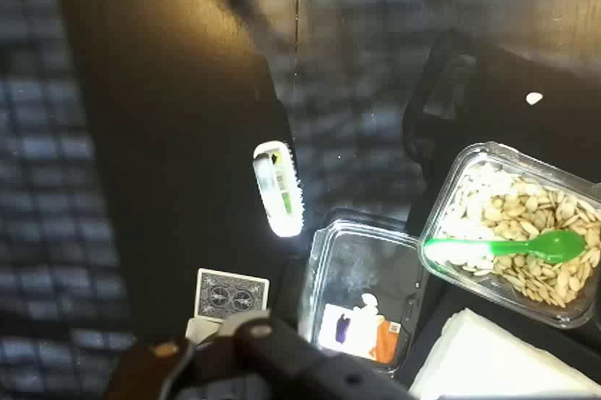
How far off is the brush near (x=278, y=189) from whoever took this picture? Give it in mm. 539 mm.
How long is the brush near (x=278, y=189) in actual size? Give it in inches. 4.0 in.
